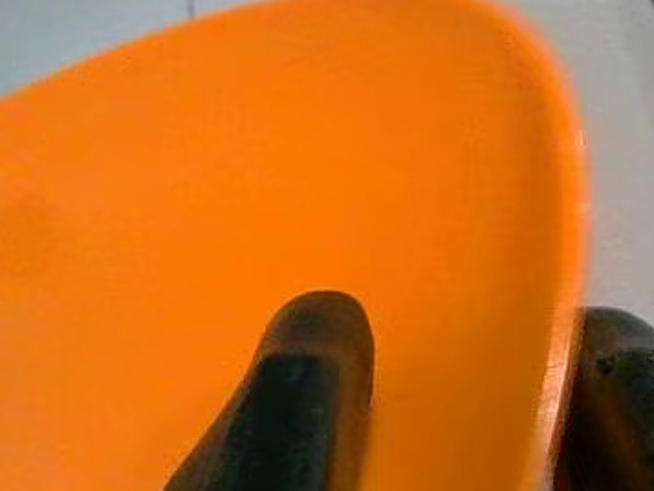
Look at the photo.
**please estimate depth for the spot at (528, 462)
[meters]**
Approximately 0.076 meters.

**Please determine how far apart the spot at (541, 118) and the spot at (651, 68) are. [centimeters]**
Just about 2.1 centimeters.

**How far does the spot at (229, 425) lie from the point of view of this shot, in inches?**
Estimated at 2.7 inches.

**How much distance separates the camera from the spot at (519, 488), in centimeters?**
Estimated at 7.4 centimeters.

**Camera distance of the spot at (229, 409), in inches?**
2.9 inches from the camera.

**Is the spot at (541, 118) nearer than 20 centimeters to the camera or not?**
Yes.

